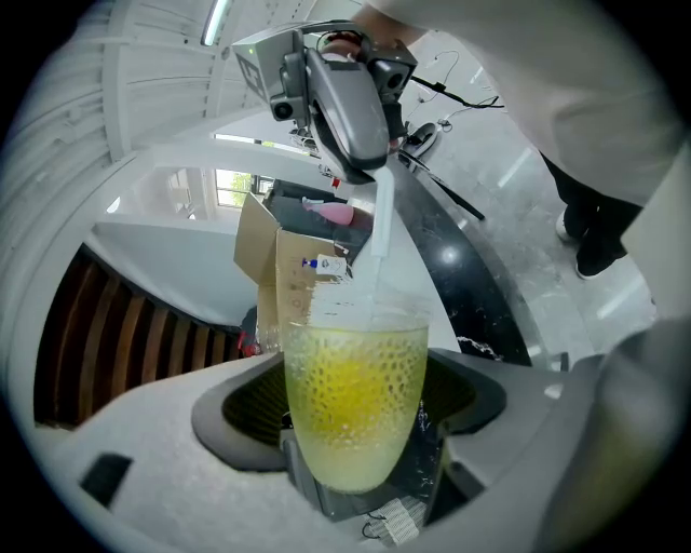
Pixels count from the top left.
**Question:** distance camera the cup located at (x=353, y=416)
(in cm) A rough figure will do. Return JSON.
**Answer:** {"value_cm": 7}

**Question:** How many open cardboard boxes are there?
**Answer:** There is one open cardboard box.

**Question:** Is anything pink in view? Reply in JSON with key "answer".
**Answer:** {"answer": "yes"}

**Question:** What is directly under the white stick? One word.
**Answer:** Cup

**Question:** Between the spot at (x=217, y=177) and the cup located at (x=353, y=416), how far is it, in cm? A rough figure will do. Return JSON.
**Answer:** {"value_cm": 627}

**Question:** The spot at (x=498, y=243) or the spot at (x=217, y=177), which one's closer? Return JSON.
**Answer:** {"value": "spot at (x=498, y=243)"}

